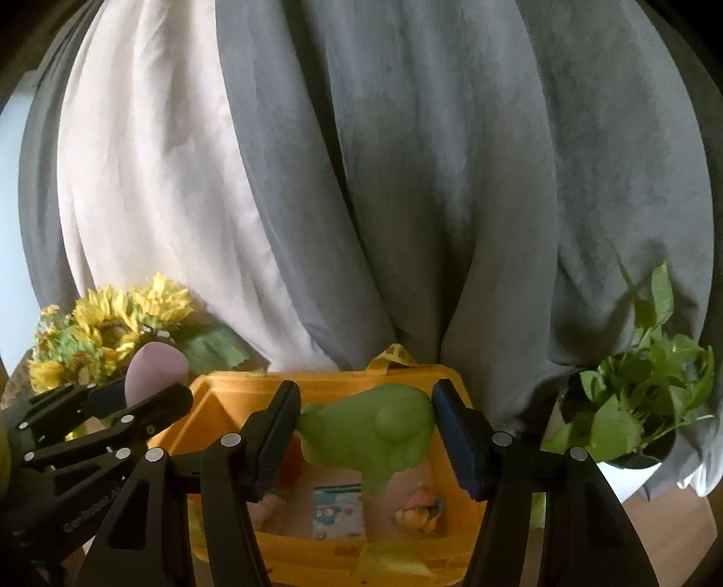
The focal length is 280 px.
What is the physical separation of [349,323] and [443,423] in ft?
0.674

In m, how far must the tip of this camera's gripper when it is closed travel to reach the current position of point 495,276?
0.140

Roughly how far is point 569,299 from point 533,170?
182 millimetres

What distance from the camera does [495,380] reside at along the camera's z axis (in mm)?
263

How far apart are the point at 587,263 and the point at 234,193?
42.9cm

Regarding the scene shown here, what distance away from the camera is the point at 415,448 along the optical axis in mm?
99

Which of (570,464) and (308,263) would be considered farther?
(308,263)

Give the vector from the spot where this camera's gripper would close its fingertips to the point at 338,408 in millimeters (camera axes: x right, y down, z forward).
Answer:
(-12, 3, -23)

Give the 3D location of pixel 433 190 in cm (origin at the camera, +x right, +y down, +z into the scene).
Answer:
(6.5, -11.3, 24.2)

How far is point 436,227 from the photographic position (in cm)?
26.0

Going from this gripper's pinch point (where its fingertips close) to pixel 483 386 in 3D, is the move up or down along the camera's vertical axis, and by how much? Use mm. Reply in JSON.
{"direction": "down", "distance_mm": 45}

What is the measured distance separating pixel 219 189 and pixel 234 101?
0.120 metres

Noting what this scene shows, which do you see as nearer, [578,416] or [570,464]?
[570,464]

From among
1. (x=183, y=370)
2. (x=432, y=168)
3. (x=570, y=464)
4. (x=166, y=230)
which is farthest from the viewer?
(x=166, y=230)

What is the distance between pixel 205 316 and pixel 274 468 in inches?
11.99

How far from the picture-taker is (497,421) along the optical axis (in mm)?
310

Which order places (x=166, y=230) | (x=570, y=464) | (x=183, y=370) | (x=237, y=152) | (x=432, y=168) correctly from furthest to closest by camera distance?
(x=237, y=152) → (x=166, y=230) → (x=432, y=168) → (x=183, y=370) → (x=570, y=464)

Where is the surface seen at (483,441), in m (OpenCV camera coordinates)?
(0.036, 0.040, 0.074)

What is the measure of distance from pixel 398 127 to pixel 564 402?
27.4 centimetres

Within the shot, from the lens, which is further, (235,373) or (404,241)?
(235,373)

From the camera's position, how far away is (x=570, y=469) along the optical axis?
0.055 m

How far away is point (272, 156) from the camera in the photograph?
0.213 m

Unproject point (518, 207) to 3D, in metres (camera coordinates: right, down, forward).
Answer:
(0.111, -0.074, 0.171)

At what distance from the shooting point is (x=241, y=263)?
0.319m

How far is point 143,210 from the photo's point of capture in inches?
11.21

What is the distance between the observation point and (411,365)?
26.8 centimetres

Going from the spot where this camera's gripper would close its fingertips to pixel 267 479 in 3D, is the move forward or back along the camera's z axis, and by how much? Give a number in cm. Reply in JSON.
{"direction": "back", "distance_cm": 6.1}
